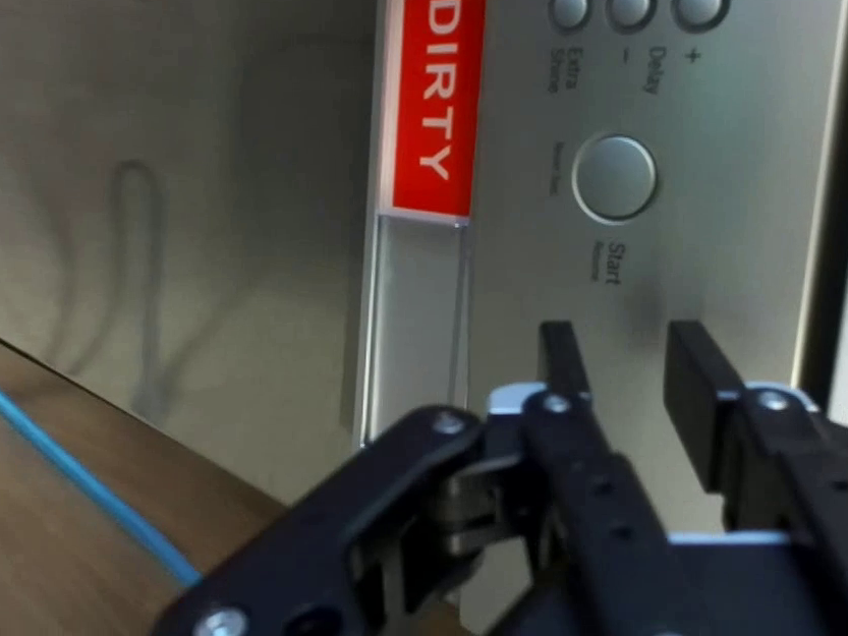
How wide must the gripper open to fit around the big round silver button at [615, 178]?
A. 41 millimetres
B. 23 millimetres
B
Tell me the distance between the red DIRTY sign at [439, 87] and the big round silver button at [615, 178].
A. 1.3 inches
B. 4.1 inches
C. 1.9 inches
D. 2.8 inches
D
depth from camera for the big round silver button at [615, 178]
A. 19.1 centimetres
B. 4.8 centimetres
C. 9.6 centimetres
A
